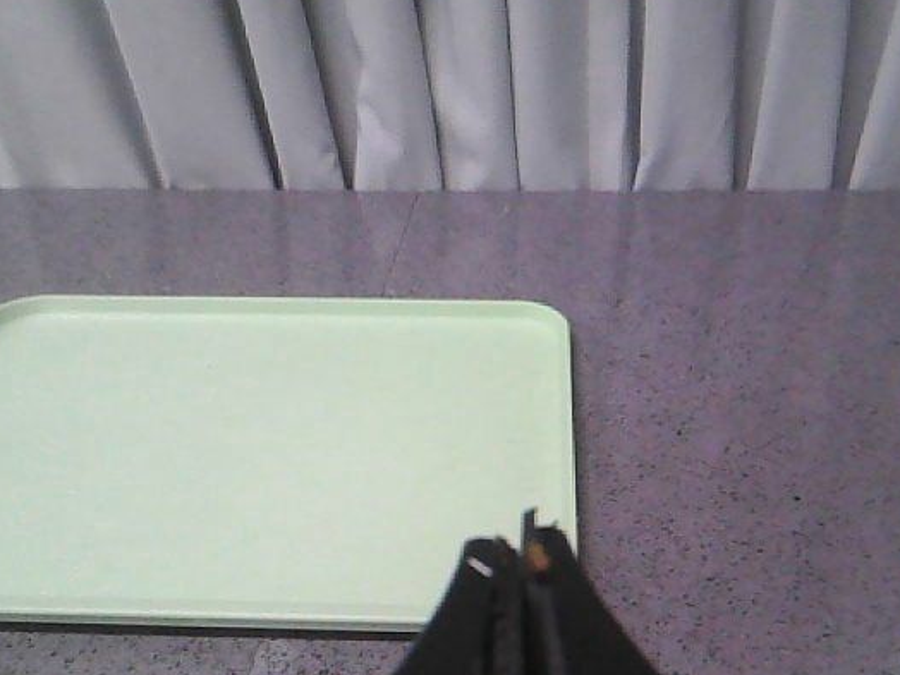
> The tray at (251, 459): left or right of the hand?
Confirmed: left.
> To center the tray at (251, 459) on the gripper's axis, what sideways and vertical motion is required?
It's 131 millimeters to the left and 122 millimeters down.
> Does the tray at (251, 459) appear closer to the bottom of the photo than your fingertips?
No.
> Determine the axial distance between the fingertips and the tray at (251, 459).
Approx. 285 millimeters.
